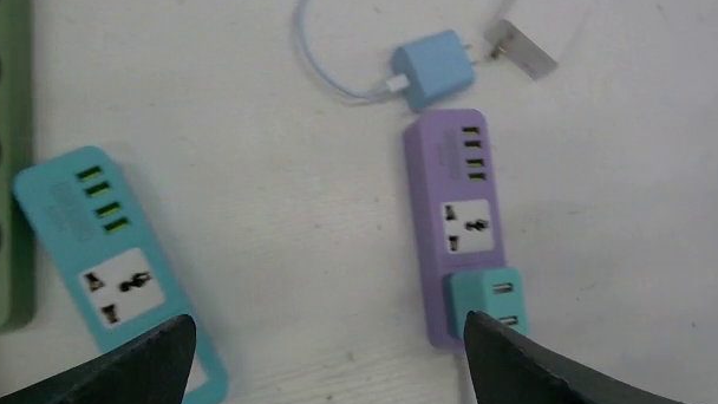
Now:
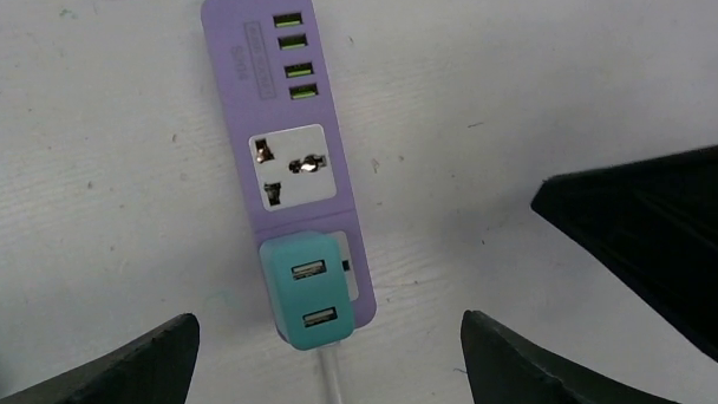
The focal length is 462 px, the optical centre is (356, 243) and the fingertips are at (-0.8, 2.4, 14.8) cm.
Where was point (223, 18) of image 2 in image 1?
[432, 126]
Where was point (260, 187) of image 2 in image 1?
[445, 237]
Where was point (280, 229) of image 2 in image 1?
[456, 268]
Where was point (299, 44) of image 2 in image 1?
[476, 146]
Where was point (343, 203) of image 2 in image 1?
[497, 255]
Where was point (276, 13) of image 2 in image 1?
[464, 126]
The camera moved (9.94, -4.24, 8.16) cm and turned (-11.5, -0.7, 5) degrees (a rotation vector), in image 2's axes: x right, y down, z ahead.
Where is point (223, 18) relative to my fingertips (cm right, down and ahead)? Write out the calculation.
In image 1: (432, 126)
Lens distortion: small
Without the rotation = (432, 126) rotated by (11.5, 0.7, -5) degrees = (428, 13)
Disparity in x = 428 − 223 = 205 px
Pixels from centre = 428 − 356 = 72 px
Depth = (focal length × move right − pixels from centre × move ahead) / disparity = (462 × 9.94 − 72 × 8.16) / 205 = (4592.28 − 587.52) / 205 = 4004.76 / 205 = 19.5 cm
Right of the camera = (x − centre x) × depth / focal length = (223 − 356) × 19.5 / 462 = -5.6 cm
Down from the camera = (y − centre y) × depth / focal length = (18 − 243) × 19.5 / 462 = -9.5 cm
From the fingertips = (right, down, depth) − fingertips = (-5.6, -9.5, 19.5) − (-0.8, 2.4, 14.8) = (-4.8, -11.9, 4.7) cm
Between the fingers? no
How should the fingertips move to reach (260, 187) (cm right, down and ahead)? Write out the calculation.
In image 1: (445, 237)
Lens distortion: small
Without the rotation = (445, 237) rotated by (11.5, 0.7, -5) degrees = (448, 134)
Disparity in x = 448 − 260 = 188 px
Pixels from centre = 448 − 356 = 92 px
Depth = (focal length × move right − pixels from centre × move ahead) / disparity = (462 × 9.94 − 92 × 8.16) / 188 = (4592.28 − 750.72) / 188 = 3841.56 / 188 = 20.4 cm
Right of the camera = (x − centre x) × depth / focal length = (260 − 356) × 20.4 / 462 = -4.2 cm
Down from the camera = (y − centre y) × depth / focal length = (187 − 243) × 20.4 / 462 = -2.5 cm
From the fingertips = (right, down, depth) − fingertips = (-4.2, -2.5, 20.4) − (-0.8, 2.4, 14.8) = (-3.4, -4.9, 5.6) cm
Between the fingers? no
